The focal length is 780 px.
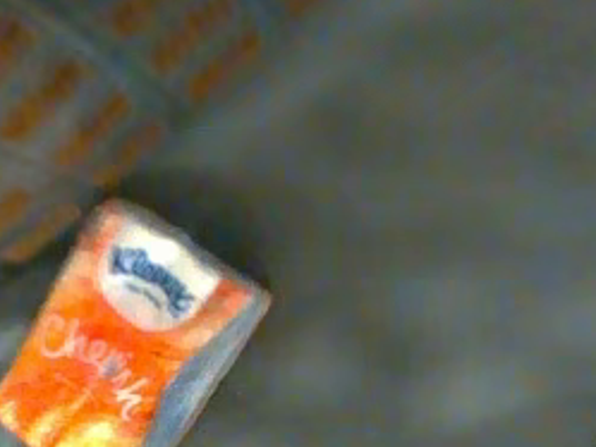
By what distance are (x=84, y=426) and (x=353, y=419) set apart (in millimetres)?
77

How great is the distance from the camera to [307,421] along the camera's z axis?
0.748 ft

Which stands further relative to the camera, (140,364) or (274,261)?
(274,261)

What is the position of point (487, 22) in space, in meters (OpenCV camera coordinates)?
(0.053, -0.057, 0.232)

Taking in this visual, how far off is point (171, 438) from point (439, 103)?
0.409ft

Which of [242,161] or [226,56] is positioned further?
[242,161]

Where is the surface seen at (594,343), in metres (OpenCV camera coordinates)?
(0.079, 0.032, 0.216)

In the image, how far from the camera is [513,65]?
0.23 metres

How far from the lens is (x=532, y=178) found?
0.22m

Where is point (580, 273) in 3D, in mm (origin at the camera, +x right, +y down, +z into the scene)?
(76, 14, 219)

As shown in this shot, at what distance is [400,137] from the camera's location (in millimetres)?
232

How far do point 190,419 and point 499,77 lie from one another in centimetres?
13.3

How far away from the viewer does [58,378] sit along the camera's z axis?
8.51 inches

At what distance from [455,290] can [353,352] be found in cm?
3.4

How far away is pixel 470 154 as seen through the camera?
0.23 m

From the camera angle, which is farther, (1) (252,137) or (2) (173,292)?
(1) (252,137)

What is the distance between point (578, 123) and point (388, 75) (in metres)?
0.05

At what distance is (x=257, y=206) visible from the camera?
0.24 metres

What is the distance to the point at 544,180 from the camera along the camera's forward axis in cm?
22.4

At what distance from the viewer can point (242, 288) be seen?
224 mm

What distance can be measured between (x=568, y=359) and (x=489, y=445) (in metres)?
0.03
